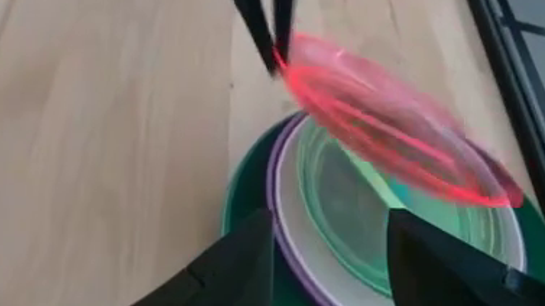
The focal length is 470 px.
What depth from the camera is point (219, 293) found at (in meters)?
0.066

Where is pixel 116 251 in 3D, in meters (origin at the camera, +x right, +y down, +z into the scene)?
(-0.101, 0.064, 0.305)

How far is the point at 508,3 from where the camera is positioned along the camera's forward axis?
2273 mm

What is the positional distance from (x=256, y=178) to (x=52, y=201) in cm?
13.6

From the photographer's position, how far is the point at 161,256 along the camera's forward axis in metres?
0.311

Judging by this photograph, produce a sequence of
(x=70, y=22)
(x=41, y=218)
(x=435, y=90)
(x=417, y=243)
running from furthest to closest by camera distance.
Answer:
1. (x=435, y=90)
2. (x=70, y=22)
3. (x=41, y=218)
4. (x=417, y=243)

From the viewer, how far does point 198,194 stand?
13.46 inches

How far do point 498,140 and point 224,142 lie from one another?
276mm

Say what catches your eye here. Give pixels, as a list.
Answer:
- pink plate (398, 121)

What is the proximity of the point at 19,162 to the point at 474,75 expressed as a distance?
0.445 meters

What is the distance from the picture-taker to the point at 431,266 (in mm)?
79

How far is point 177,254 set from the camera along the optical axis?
0.314 metres

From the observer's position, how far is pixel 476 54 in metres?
0.525

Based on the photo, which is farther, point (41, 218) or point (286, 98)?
point (286, 98)

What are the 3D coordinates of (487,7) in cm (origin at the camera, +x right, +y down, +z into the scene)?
(26.3, -17.7, 55.8)

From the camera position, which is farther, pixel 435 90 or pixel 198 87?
pixel 435 90

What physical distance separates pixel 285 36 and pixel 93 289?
193mm

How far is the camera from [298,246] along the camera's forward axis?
0.271 metres
